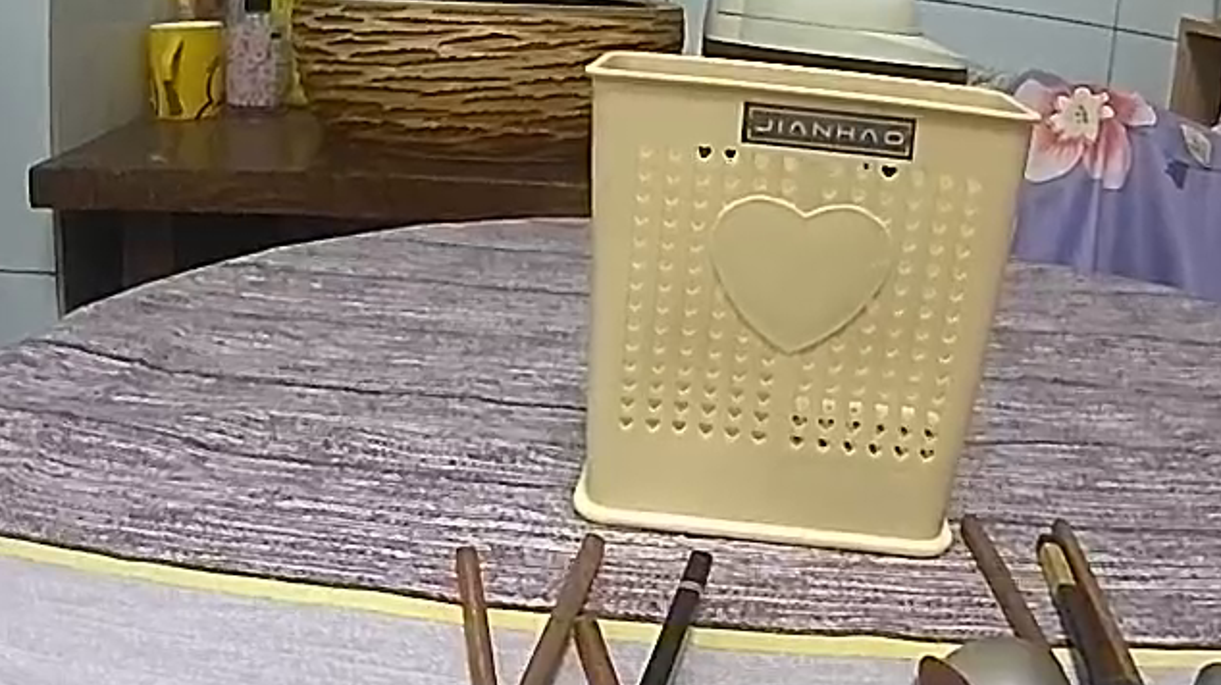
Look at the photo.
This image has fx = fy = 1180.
- How wide is the cream plastic utensil holder @ (798, 239), so I know how far to open the claw?
- approx. 129 millimetres
- What's the camera's distance to the brown chopstick @ (596, 655)?
- approx. 324 millimetres
- dist the dark chopstick @ (692, 595) to the brown chopstick @ (596, 655)?
- approx. 35 millimetres
